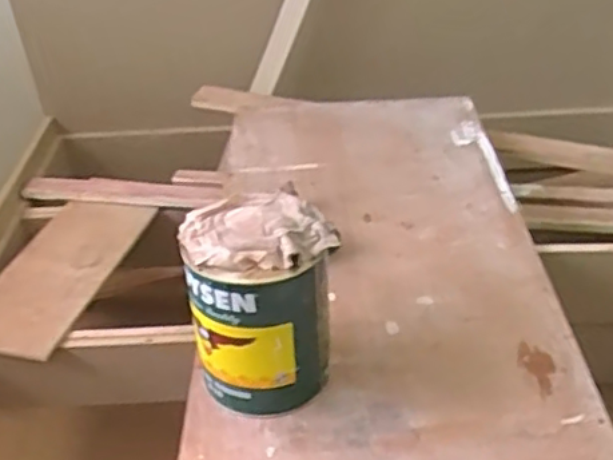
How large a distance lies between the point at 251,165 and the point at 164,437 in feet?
1.75

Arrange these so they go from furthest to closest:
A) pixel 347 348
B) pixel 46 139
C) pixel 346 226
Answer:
pixel 46 139 → pixel 346 226 → pixel 347 348

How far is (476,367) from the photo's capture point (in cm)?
96.2

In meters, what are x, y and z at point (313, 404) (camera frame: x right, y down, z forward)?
(0.008, 0.211, 0.917)

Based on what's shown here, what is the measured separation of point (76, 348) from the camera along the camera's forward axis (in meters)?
1.30

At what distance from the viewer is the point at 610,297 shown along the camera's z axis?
1.24 metres

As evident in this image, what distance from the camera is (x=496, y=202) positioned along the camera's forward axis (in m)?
1.28

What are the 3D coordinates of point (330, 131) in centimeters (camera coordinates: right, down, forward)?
(4.9, -19.7, 153.9)

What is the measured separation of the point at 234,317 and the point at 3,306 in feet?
2.32

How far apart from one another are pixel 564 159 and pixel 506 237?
0.41 metres

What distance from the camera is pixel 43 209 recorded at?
1.62 metres

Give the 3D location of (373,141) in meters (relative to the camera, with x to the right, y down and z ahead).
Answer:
(0.130, -0.173, 1.490)

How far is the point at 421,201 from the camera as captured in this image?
1283 millimetres

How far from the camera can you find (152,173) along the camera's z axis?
6.205 feet

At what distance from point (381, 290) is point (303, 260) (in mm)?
306

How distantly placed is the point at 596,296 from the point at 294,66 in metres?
0.89

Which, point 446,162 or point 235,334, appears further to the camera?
point 446,162

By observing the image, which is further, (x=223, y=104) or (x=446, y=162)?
(x=223, y=104)

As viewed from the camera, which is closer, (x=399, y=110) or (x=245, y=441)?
(x=245, y=441)

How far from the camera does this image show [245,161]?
145.1cm

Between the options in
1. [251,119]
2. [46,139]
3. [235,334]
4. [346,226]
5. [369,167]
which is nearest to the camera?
[235,334]

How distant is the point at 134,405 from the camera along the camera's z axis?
1.39m

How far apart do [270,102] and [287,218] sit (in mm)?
817
